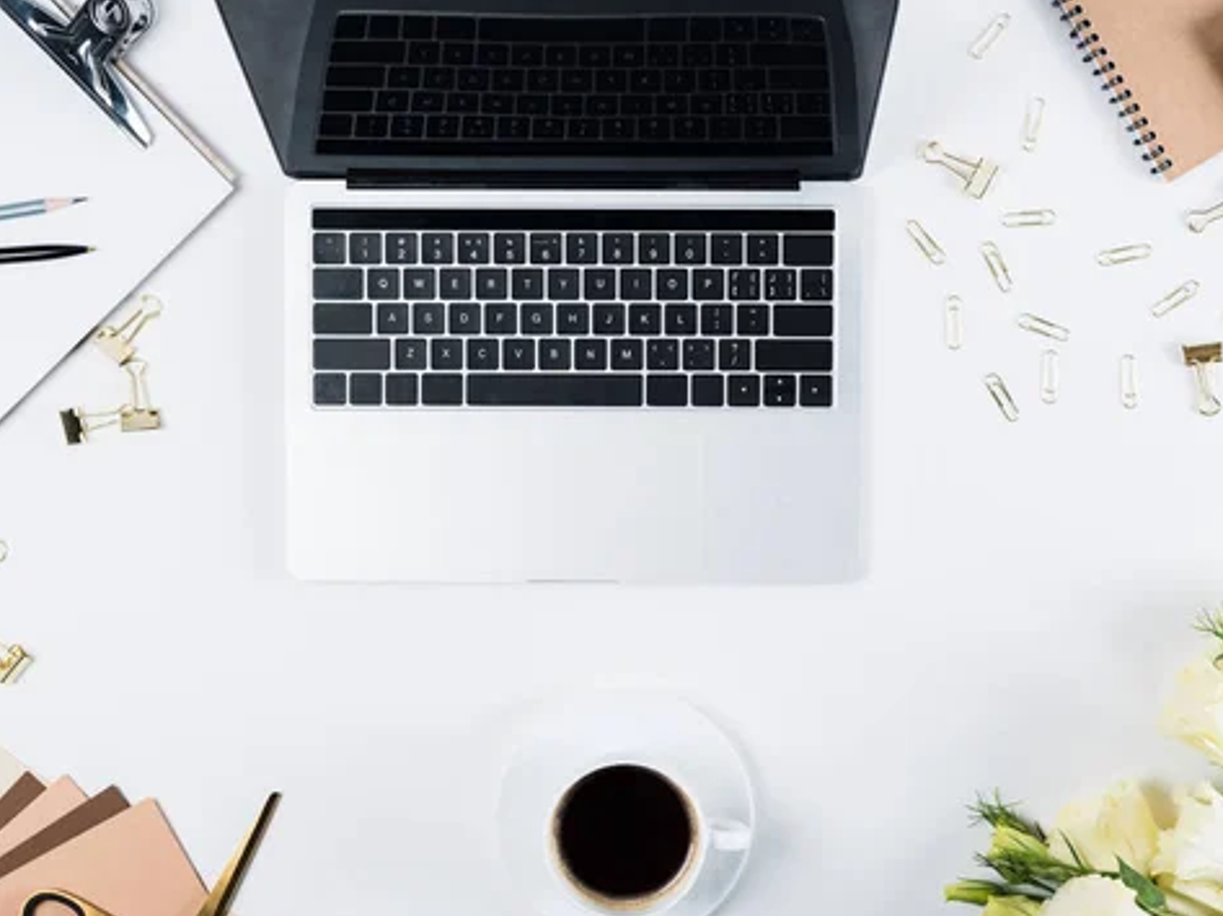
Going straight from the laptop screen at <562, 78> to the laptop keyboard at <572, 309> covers 11.4 cm.
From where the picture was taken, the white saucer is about 93.1 cm away.
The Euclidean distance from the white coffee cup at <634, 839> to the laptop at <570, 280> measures 28.6 cm.
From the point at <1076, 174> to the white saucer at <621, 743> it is 37.8 cm.
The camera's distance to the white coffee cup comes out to 91.5 cm.
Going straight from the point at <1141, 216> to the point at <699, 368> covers 24.5 cm.
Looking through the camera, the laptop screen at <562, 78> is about 88.9 cm away.
